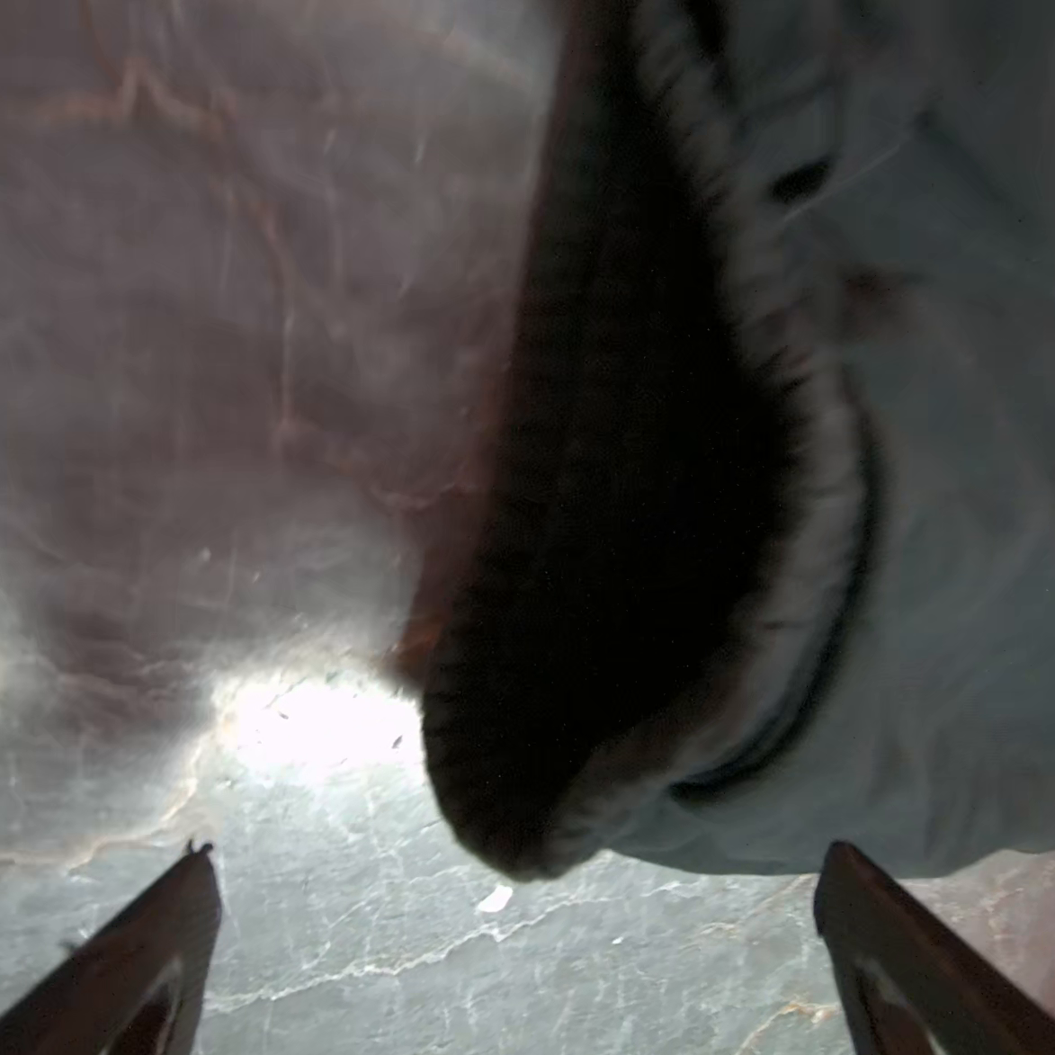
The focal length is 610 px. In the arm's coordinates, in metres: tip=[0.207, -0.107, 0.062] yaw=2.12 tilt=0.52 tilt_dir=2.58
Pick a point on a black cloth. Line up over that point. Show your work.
Black cloth: pixel (935, 301)
Where the gripper would land: (406, 716)
Offset right in the image ≈ 0.153 m
Offset up in the image ≈ 0.091 m
Image right, in the arm's axes = (cos(yaw), sin(yaw)) = (cos(2.12), sin(2.12)) = (-0.522, 0.853)
Image up, in the arm's axes = (-sin(yaw), cos(yaw)) = (-0.853, -0.522)
Move = offset right × image right + offset up × image up = 0.153 × (-0.522, 0.853) + 0.091 × (-0.853, -0.522) = (-0.157, 0.083) m
New position = tip + move = (0.207, -0.107) + (-0.157, 0.083) = (0.050, -0.024) m
Distance to move = √((-0.157)² + 0.083²) = 0.178 m
Already lined up (within 0.02 m)? 0.178 ≥ 0.02, so no
